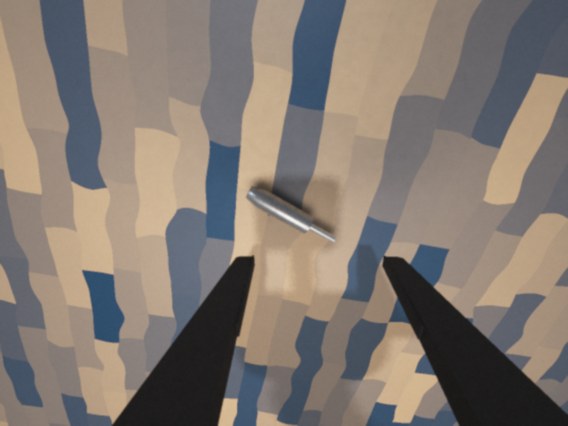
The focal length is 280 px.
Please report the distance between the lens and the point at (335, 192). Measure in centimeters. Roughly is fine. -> Estimated at 15cm.
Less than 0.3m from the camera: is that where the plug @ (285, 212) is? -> yes
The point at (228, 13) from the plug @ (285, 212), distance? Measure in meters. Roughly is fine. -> That's roughly 0.09m.
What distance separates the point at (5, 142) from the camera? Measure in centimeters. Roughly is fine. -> That's 15cm.
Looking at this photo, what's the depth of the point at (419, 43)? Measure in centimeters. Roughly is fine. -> Depth: 12cm.
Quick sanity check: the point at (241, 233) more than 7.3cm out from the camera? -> yes
